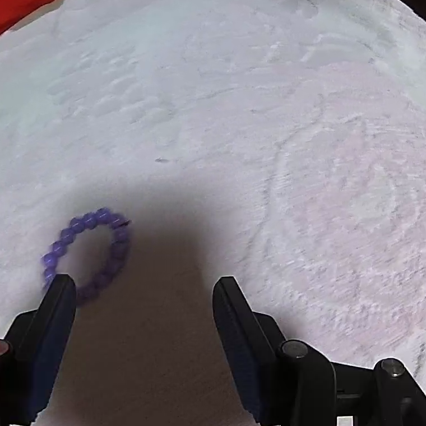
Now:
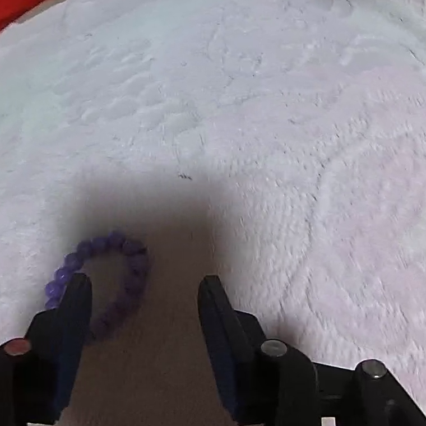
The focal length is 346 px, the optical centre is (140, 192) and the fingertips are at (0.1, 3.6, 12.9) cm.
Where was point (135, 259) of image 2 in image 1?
[120, 230]
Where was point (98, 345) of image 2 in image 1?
[90, 306]
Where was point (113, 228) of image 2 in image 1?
[101, 206]
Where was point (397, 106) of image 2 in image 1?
[350, 94]
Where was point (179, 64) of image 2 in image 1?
[159, 66]
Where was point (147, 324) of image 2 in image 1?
[130, 286]
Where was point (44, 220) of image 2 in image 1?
[41, 203]
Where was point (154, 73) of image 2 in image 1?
[138, 74]
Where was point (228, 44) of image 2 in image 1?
[204, 46]
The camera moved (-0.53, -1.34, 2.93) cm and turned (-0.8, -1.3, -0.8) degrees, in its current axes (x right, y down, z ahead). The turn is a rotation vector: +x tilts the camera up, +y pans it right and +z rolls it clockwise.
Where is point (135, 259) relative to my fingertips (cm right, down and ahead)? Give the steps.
In image 1: (120, 230)
Lens distortion: small
Corrected for the turn = (120, 230) rotated by (0.8, 1.3, 0.8) degrees = (127, 225)
Disparity in y = 225 - 259 = -34 px
Pixels from centre = 225 - 192 = 33 px
Depth = (focal length * move down - pixels from centre * move ahead) / disparity = (346 * (-1.34) - 33 * 2.93) / (-34) = (-463.64 - 96.69) / (-34) = -560.33 / (-34) = 16.5 cm
Right of the camera = (x - centre x) * depth / focal length = (135 - 140) * 16.5 / 346 = -0.2 cm
Down from the camera = (y - centre y) * depth / focal length = (259 - 192) * 16.5 / 346 = 3.2 cm
Offset = (right, down, depth) - fingertips = (-0.2, 3.2, 16.5) - (0.1, 3.6, 12.9) = (-0.3, -0.4, 3.6) cm
Between the fingers? no
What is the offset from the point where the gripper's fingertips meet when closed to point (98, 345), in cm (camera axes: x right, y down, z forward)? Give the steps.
In image 1: (90, 306)
Lens distortion: too large to triangulate
Depth by eye ≈ 14.9 cm
Right of the camera ≈ -1.9 cm
Down from the camera ≈ 7.1 cm
Offset = (right, down, depth) - fingertips = (-1.9, 7.1, 14.9) - (0.1, 3.6, 12.9) = (-2.0, 3.5, 2.0) cm
Between the fingers? no
